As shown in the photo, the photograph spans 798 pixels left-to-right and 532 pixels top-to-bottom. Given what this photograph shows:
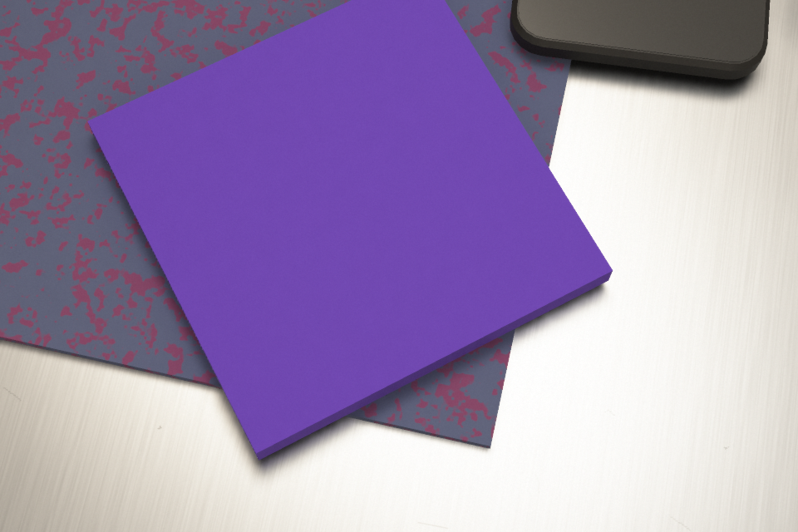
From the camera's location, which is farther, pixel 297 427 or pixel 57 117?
pixel 57 117

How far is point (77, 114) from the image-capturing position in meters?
0.403

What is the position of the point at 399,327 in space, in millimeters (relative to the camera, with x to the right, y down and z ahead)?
(0, 16, 373)

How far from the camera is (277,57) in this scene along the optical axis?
400mm

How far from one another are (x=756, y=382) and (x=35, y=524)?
0.191 metres

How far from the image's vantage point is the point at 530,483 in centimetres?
37.0

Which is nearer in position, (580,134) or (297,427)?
(297,427)

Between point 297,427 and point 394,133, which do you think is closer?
point 297,427

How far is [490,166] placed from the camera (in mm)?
389

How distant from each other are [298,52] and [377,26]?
0.077 ft

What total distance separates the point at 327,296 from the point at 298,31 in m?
0.079

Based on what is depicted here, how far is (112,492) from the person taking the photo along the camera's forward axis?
0.368 meters

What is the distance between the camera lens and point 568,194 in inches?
15.68

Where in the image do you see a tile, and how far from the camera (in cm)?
(345, 211), 38.4 cm

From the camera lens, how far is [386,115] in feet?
1.294

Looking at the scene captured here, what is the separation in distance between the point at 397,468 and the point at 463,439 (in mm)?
19

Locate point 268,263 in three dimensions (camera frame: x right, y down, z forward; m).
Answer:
(-0.034, -0.001, 0.379)

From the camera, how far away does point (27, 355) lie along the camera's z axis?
1.249 ft
